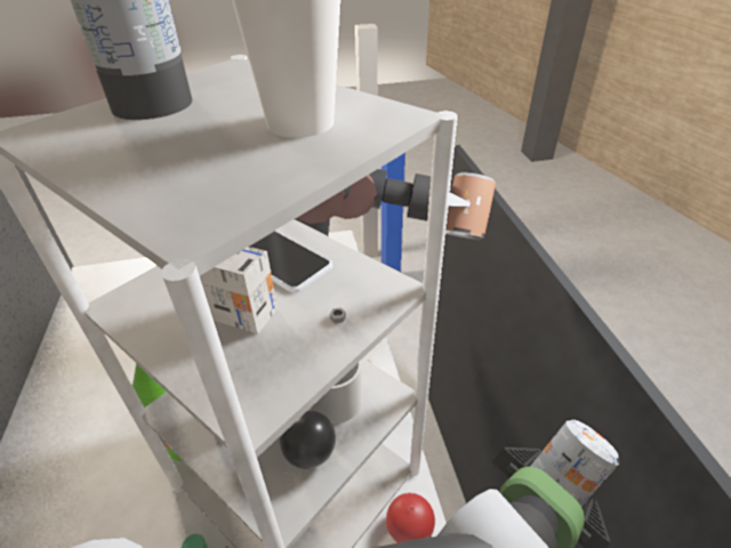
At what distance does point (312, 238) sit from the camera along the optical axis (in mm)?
657

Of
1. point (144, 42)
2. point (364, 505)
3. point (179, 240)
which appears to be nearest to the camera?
point (179, 240)

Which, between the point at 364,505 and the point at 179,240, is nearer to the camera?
the point at 179,240

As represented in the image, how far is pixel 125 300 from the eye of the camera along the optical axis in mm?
568

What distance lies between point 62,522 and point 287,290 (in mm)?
603

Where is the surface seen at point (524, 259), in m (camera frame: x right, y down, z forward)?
(0.331, -0.030, 1.008)

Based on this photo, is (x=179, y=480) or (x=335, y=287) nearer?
(x=335, y=287)

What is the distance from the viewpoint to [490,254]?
3.866ft

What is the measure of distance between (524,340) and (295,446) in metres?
0.649

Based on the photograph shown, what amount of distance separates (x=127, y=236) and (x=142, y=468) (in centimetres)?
71.4

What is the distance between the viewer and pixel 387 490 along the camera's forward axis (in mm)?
815

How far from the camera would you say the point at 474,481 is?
1.570 m

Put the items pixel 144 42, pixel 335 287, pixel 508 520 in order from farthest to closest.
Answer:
1. pixel 335 287
2. pixel 144 42
3. pixel 508 520

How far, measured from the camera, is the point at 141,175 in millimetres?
365

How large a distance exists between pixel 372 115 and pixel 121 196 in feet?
0.735

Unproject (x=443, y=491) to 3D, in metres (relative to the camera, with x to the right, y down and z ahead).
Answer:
(0.281, 0.781, 1.741)

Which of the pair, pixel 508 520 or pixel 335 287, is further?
pixel 335 287

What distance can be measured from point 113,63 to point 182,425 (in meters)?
0.475

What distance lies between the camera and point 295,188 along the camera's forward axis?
34.5cm

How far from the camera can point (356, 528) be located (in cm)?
77.0

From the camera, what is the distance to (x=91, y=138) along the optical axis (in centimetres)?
41.7

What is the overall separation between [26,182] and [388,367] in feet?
3.114

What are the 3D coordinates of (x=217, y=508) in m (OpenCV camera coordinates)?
(-0.243, 0.386, 0.797)
